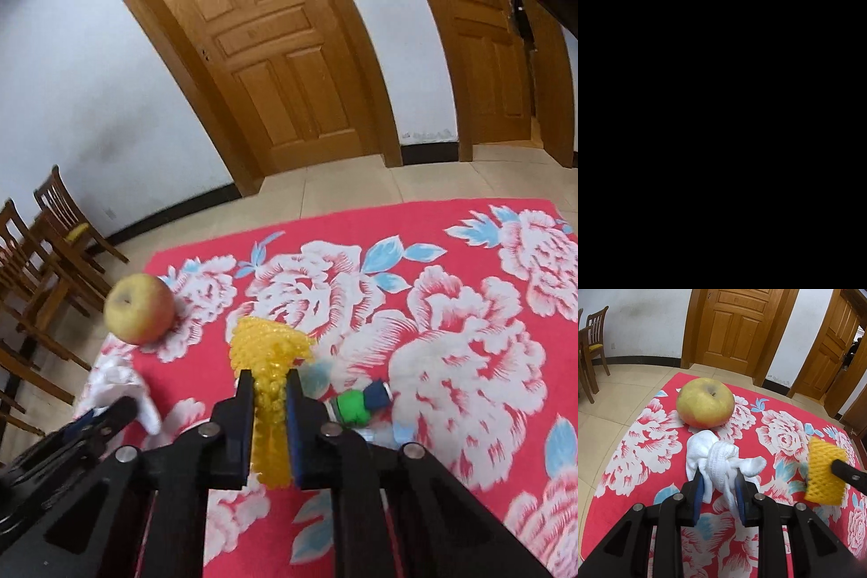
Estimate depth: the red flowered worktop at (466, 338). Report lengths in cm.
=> Maybe 15.2 cm.
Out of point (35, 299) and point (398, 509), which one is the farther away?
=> Point (35, 299) is deeper.
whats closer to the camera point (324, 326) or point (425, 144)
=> Closer: point (324, 326)
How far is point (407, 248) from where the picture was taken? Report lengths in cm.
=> Close to 22.0 cm.
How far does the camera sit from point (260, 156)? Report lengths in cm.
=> It's about 160.2 cm away.
